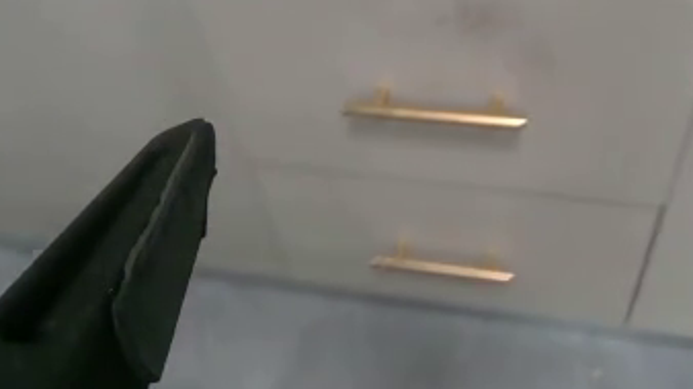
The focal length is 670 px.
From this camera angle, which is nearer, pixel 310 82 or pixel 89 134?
pixel 310 82

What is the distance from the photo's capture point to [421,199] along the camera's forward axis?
65.2 centimetres

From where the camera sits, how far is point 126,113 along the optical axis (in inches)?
26.83

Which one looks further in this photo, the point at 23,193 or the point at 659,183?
the point at 23,193

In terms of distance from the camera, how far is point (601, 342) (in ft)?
2.72

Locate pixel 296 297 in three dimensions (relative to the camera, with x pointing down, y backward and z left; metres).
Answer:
(0.139, -0.934, 0.065)

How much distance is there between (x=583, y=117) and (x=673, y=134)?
0.232 ft

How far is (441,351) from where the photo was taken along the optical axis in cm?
85.7

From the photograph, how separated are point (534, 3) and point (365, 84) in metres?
0.16

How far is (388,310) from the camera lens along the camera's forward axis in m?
0.90

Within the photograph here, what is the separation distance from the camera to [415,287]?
0.78 metres

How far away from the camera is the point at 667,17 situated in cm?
42.5

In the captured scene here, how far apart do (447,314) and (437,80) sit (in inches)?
17.25

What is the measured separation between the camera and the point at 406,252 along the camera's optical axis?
72.4 centimetres

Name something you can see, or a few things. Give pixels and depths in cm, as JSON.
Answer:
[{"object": "drawers", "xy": [468, 37], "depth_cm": 48.8}]

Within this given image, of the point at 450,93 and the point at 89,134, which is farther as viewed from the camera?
the point at 89,134

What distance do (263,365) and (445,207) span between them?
36.8 cm

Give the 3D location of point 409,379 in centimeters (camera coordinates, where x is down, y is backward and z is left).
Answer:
(22.9, -84.2, -7.9)
